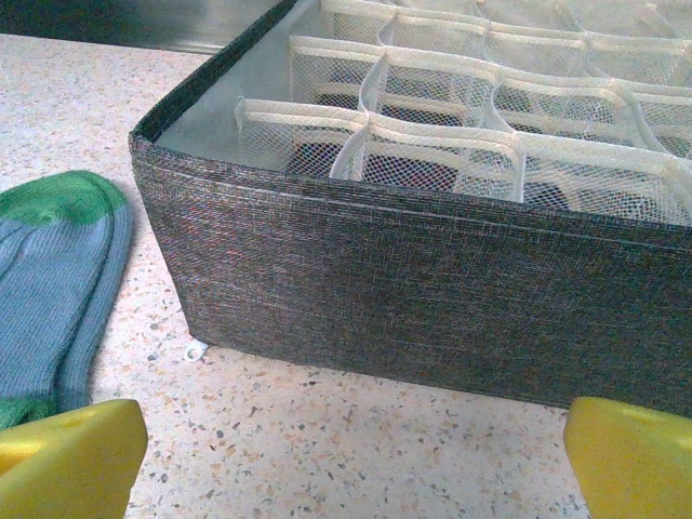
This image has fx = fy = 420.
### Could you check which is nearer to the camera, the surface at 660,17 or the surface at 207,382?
the surface at 207,382

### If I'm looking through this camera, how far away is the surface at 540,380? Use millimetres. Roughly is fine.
170 mm

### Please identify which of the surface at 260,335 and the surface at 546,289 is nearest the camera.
the surface at 546,289

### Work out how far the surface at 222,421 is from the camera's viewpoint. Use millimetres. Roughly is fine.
175 mm

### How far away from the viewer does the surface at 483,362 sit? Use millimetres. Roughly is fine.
168 mm

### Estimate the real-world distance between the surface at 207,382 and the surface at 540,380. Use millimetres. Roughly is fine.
141 mm

